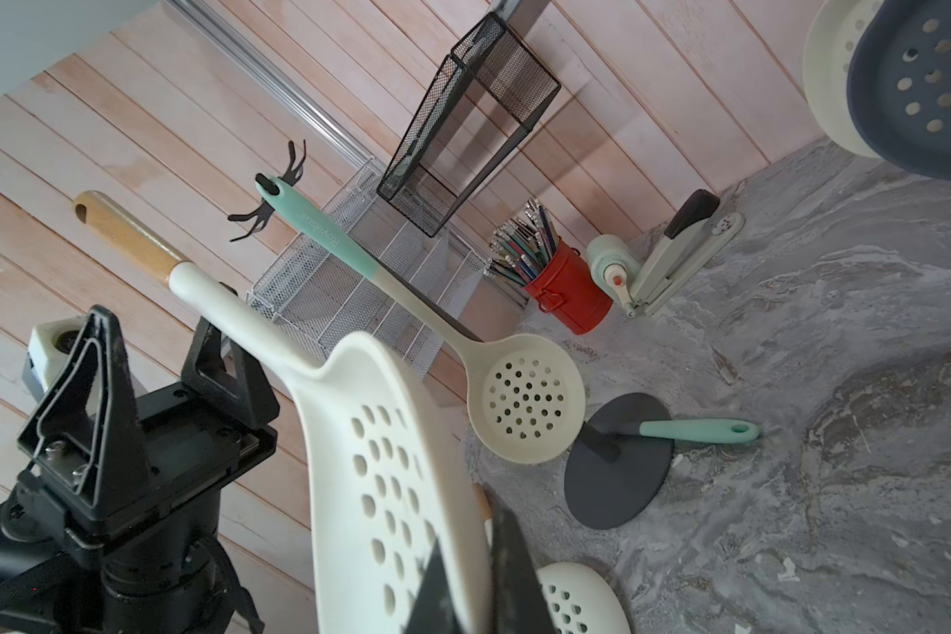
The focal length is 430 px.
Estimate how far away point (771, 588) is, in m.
0.27
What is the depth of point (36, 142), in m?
0.72
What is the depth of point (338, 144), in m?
0.94
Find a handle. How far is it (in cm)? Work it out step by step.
Position in the image: (703, 430)
Endpoints: (640, 431), (759, 431)
Apparent size = 759 - 640 = 119 px
Real size ≈ 10.5 cm
Distance from the camera = focal length · real size / apparent size = 430 · 10.5 / 119 = 37.9 cm
